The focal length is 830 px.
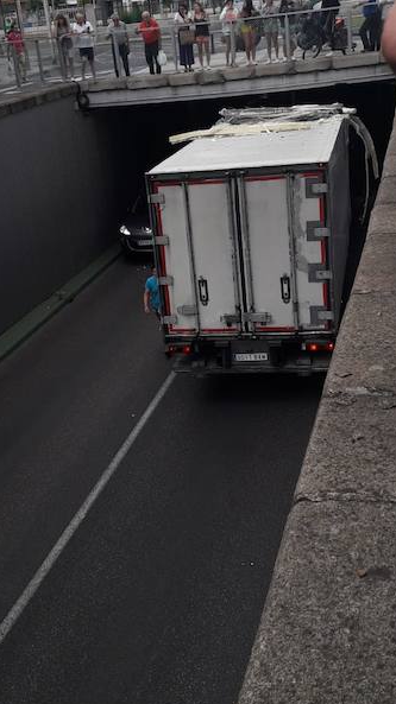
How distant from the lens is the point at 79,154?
22.0 metres

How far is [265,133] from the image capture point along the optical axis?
46.0 feet

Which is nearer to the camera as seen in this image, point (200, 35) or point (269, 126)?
point (269, 126)

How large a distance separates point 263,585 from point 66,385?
22.3 feet

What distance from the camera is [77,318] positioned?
18255mm

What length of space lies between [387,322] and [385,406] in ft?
3.86

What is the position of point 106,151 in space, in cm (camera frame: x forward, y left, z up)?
(2416, 270, 593)

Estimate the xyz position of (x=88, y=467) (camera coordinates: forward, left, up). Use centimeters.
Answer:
(1159, 150, -157)

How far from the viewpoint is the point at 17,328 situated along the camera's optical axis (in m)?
17.6

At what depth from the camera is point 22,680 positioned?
7.86m

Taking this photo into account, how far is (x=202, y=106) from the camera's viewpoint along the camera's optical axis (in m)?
26.1

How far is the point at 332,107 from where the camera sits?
1587 cm

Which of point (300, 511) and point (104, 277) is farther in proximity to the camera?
point (104, 277)

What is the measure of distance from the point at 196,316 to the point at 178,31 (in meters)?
12.6

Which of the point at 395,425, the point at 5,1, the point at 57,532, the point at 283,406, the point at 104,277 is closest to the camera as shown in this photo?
the point at 395,425

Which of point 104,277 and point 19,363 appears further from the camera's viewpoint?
point 104,277

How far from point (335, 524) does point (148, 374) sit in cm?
1135

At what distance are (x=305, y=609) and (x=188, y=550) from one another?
6.75 meters

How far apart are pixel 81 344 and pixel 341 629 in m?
14.0

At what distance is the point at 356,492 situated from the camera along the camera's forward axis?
3.56 metres

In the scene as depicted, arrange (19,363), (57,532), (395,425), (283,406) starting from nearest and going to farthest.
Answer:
(395,425) < (57,532) < (283,406) < (19,363)

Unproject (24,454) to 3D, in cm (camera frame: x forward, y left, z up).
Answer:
(1221, 251, -147)

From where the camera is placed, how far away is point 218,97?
23.0 meters
